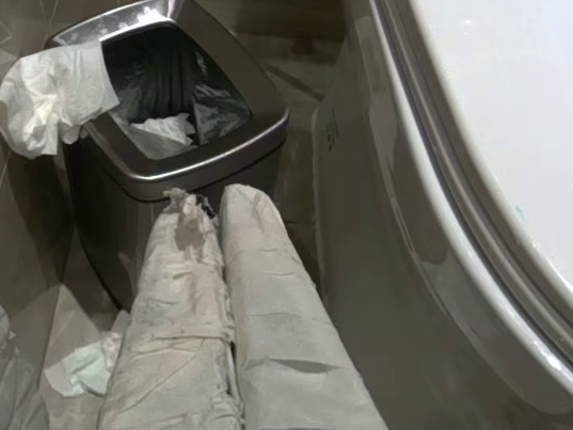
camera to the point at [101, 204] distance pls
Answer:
Somewhere near 63.8 cm.
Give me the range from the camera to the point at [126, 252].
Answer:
67.5 cm.
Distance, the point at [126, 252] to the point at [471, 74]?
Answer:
About 36.8 cm.
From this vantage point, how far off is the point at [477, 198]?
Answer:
That's 41.9 cm.
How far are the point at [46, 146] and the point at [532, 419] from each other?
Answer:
Best guess: 42.3 cm.
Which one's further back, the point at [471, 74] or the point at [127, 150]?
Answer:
The point at [127, 150] is the farther one.
